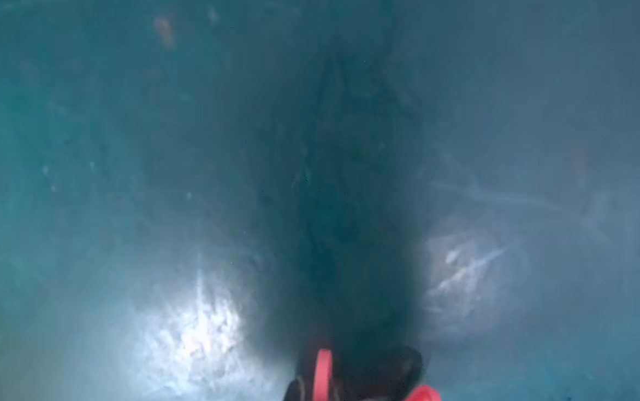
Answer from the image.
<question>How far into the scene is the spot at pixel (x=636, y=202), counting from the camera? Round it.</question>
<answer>3 in.</answer>
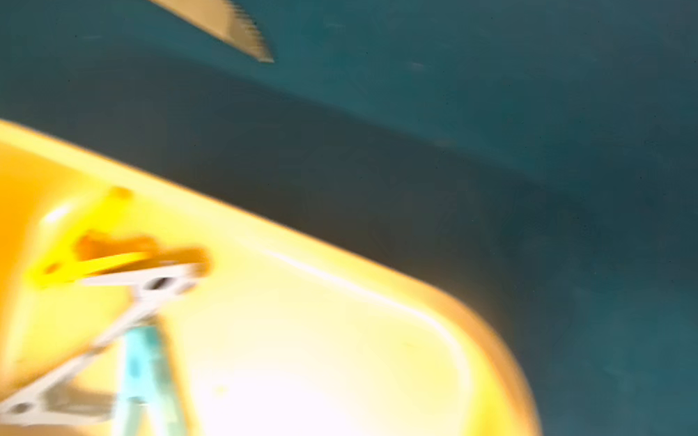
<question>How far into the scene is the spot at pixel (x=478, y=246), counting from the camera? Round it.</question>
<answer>8 in.</answer>
